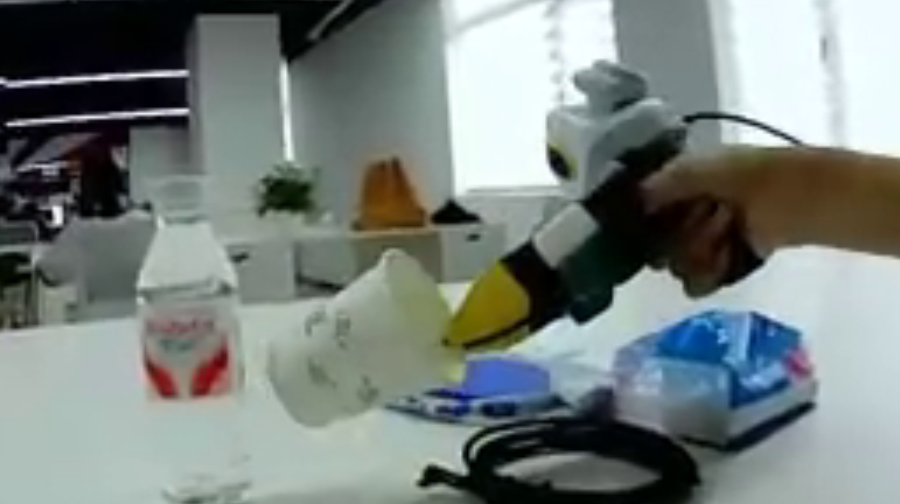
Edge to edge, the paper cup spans 0.06 m.
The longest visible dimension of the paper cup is 0.10 m.
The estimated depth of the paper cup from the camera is 0.36 m.
